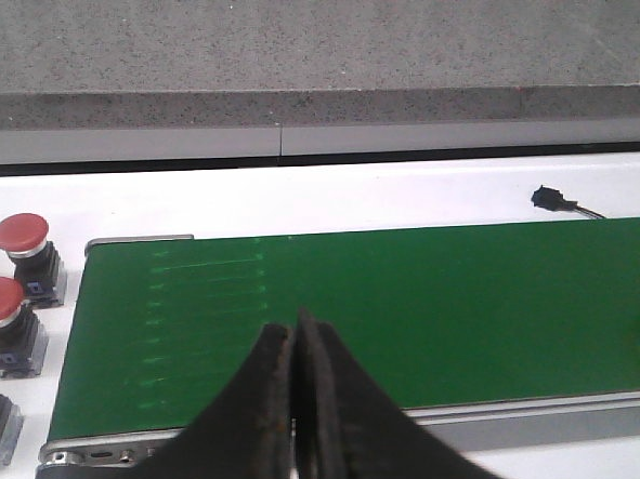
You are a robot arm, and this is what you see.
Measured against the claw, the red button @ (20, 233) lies left.
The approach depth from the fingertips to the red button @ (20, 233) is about 27.7 centimeters.
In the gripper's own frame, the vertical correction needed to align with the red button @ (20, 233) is 6.3 centimeters down.
